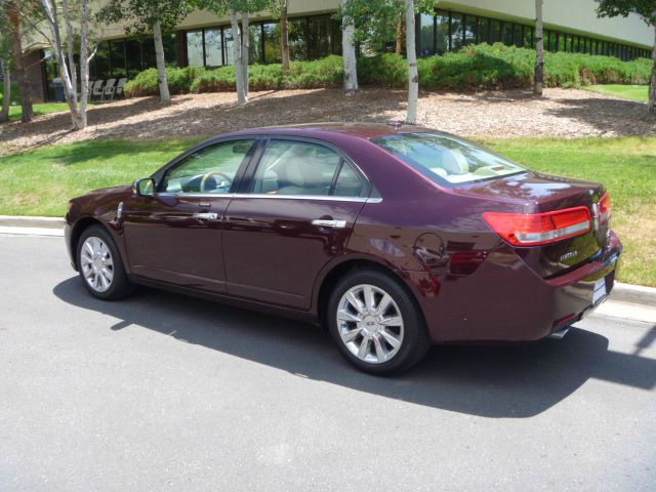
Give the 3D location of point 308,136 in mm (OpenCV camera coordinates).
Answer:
(-148, -807, 5047)

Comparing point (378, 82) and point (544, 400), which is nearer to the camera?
point (544, 400)

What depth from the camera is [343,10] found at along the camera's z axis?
1706cm

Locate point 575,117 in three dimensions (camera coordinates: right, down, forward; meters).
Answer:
(6.17, -3.21, 17.02)

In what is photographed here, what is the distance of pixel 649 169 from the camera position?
10297 mm

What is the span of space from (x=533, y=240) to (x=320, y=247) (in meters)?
1.42

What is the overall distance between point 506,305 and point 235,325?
8.43 feet

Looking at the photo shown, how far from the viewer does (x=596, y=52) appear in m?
43.5

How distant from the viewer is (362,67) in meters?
22.7

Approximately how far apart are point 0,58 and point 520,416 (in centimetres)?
2407

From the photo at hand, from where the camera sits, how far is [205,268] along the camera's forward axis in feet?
17.7

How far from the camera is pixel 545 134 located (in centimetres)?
1536

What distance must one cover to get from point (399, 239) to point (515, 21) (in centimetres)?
3044

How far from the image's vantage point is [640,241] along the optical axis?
288 inches

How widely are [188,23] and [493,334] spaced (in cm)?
2802

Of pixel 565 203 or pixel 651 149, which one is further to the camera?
pixel 651 149

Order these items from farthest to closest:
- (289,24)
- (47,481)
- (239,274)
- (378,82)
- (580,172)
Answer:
(289,24) → (378,82) → (580,172) → (239,274) → (47,481)

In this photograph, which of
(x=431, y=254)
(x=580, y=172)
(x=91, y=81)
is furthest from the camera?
(x=91, y=81)

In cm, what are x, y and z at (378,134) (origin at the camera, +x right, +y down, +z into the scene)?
(37, -82, 500)

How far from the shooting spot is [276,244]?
4887 mm

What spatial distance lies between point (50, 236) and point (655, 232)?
26.4 ft

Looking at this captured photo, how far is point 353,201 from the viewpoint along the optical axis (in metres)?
4.57

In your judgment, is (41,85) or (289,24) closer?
(289,24)
